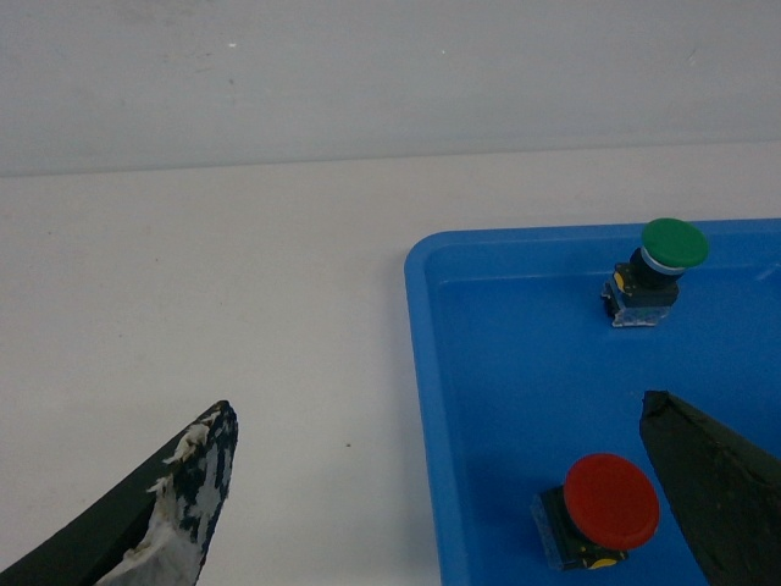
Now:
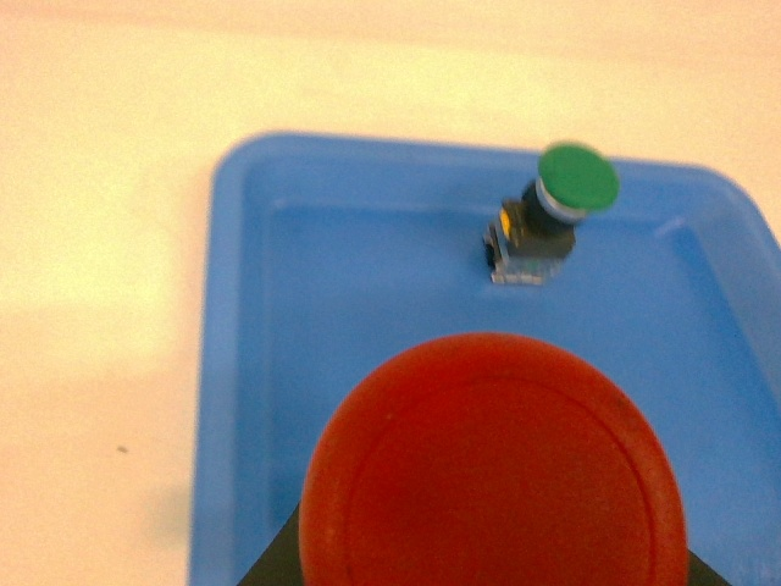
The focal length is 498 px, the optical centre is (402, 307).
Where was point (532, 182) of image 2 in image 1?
[638, 250]
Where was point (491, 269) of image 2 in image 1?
[611, 318]
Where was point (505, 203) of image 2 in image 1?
[618, 267]
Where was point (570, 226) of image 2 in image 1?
[673, 279]
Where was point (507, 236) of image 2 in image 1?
[622, 292]
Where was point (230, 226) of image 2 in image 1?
[420, 294]
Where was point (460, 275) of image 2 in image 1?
[586, 324]
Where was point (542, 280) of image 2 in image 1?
[654, 323]
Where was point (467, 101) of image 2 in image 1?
[576, 191]
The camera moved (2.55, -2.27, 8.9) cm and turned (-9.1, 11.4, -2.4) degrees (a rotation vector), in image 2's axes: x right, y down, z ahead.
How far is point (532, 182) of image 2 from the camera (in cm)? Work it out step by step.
Same point in image 1: (638, 250)
Lens distortion: small
Corrected for the turn = (638, 250) rotated by (9.1, -11.4, 2.4) degrees = (534, 182)
Shift in x = 534 − 532 = 2 px, too small to triangulate
Depth by eye ≈ 22.3 cm
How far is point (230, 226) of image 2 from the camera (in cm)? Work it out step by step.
Same point in image 1: (420, 294)
Lens distortion: small
Corrected for the turn = (420, 294) rotated by (9.1, -11.4, 2.4) degrees = (322, 212)
Shift in x = 322 − 230 = 92 px
Pixels from centre = 322 − 402 = -80 px
Depth = (focal length × move right − pixels from centre × move ahead) / shift = (498 × 2.55 − (-80) × 8.9) / 92 = (1269.9 − (-712)) / 92 = 1981.9 / 92 = 21.5 cm
